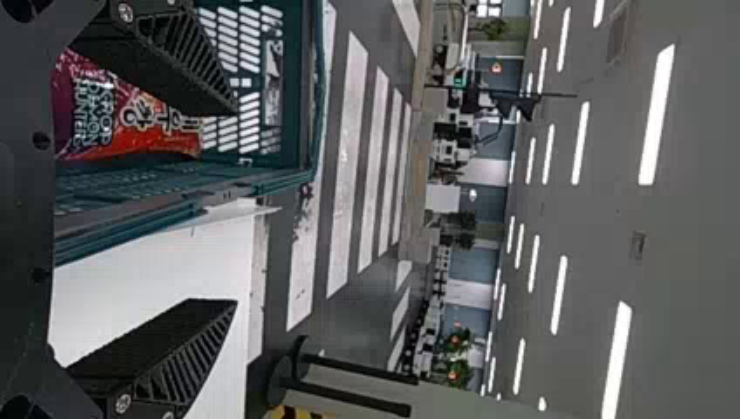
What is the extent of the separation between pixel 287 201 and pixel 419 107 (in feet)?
15.00

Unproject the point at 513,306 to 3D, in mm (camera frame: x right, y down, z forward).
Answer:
(3738, 2569, 9814)

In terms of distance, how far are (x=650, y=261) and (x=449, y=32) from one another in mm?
6646

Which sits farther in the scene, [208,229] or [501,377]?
[501,377]

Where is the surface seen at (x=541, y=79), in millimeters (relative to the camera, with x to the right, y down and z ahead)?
(4425, -3314, 9704)

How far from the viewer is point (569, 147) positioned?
646.3cm

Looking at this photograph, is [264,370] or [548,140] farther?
[548,140]

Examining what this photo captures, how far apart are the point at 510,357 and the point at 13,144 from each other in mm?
10539

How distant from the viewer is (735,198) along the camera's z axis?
2366mm

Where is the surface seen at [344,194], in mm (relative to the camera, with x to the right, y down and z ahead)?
(-228, -117, 3397)

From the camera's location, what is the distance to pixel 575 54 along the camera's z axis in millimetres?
6760

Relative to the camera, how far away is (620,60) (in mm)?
4539

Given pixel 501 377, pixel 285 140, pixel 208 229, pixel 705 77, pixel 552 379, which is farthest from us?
pixel 501 377

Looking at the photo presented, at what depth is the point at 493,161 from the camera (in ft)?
44.85

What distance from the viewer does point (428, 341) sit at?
975.1cm

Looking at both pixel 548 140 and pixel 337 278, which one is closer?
pixel 337 278

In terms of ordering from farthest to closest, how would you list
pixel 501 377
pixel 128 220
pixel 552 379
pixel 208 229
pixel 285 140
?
pixel 501 377
pixel 552 379
pixel 208 229
pixel 285 140
pixel 128 220

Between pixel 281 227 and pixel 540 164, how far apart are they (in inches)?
311.11

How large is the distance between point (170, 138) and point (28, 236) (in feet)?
0.93

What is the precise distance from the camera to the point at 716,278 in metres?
2.45

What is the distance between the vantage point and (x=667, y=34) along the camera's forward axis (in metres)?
3.49

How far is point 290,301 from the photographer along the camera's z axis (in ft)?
8.41

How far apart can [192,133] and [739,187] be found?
10.434 ft
